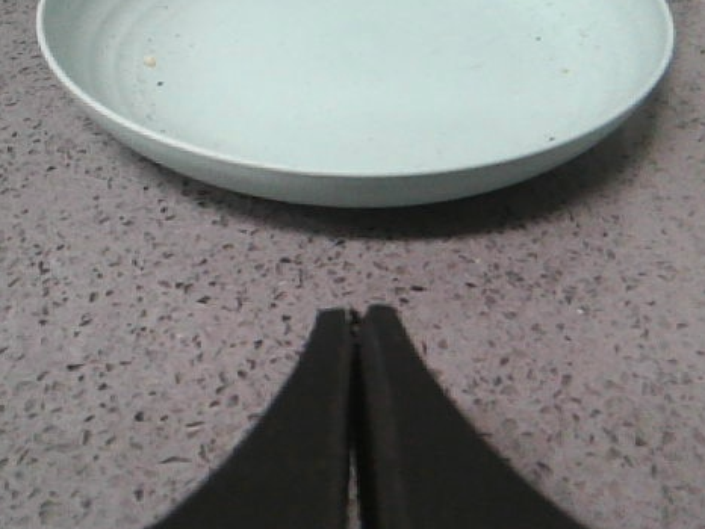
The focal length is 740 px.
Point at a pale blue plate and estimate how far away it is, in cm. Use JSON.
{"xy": [333, 46], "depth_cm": 26.3}
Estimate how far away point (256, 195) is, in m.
0.187
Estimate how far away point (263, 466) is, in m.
0.072
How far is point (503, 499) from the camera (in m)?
0.066
